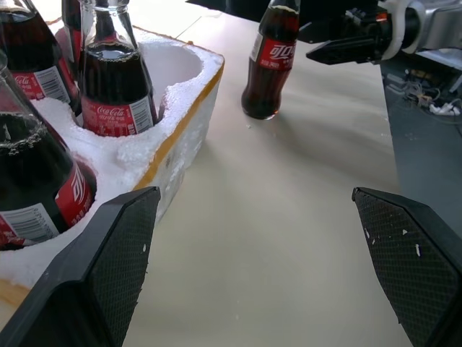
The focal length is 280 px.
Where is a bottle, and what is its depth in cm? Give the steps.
Pixel: (271, 56)
Edges: (251, 54), (292, 62)
Span in the image = √((292 − 251)² + (62 − 54)²) = 42 px
True span ≈ 5.0 cm
Distance from the camera = focal length × true span / span in the image = 280 × 5.0 / 42 = 33.3 cm
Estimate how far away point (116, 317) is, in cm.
6.6
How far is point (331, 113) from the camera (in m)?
0.427
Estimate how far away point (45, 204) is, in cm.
14.4
